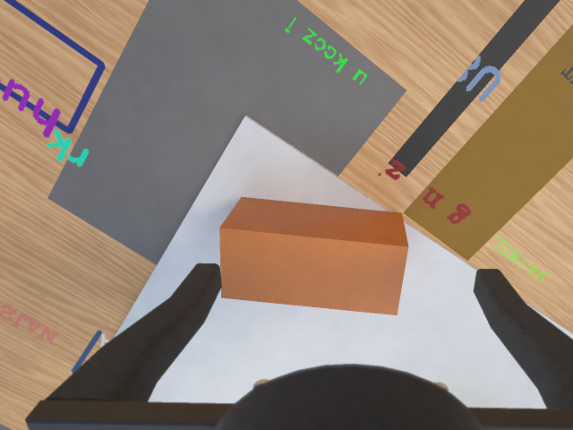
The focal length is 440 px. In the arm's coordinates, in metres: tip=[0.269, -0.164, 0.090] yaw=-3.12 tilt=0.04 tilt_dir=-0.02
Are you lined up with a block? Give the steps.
Block: at (313, 255)
Going straight down, the gripper lands at: (350, 249)
Error right in the image ≈ -0.015 m
Error up in the image ≈ -0.004 m
Image right, in the arm's axes = (cos(yaw), sin(yaw)) = (cos(-3.12), sin(-3.12)) = (-1.000, -0.022)
Image up, in the arm's axes = (-sin(yaw), cos(yaw)) = (0.022, -1.000)
Move = error right × image right + error up × image up = -0.015 × (-1.000, -0.022) + (-0.004) × (0.022, -1.000) = (0.015, 0.004) m
Goal = tip + move = (0.269, -0.164) + (0.015, 0.004) = (0.284, -0.160) m
Length of the move = √(0.015² + 0.004²) = 0.016 m
Lined up (within 0.02 m)? 0.016 < 0.02, so yes
